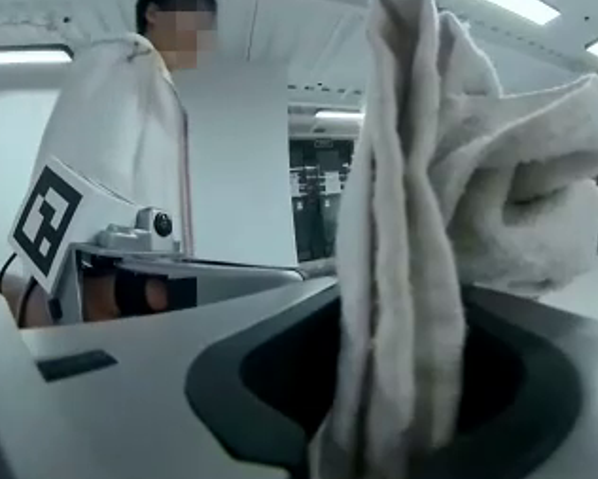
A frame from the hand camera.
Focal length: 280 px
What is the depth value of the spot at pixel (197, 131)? 268.4 centimeters
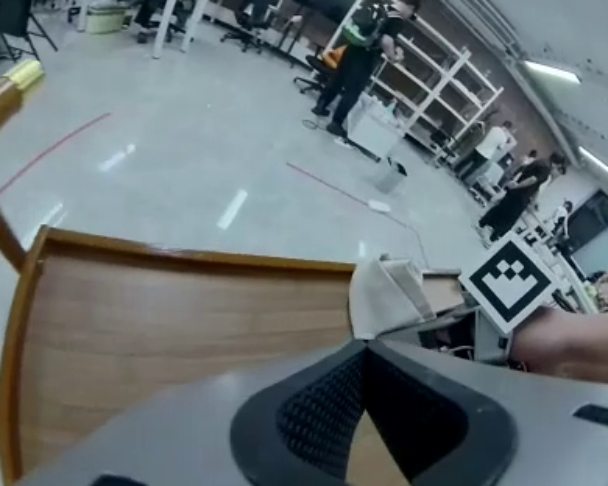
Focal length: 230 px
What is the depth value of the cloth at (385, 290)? 26.8 centimeters
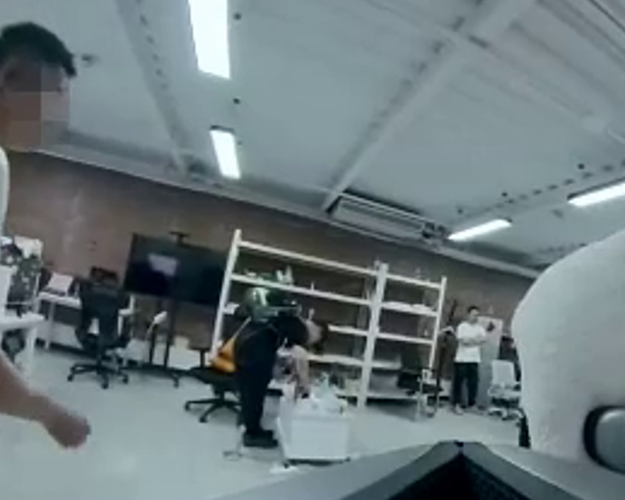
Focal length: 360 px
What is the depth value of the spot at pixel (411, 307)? 495.7 centimeters
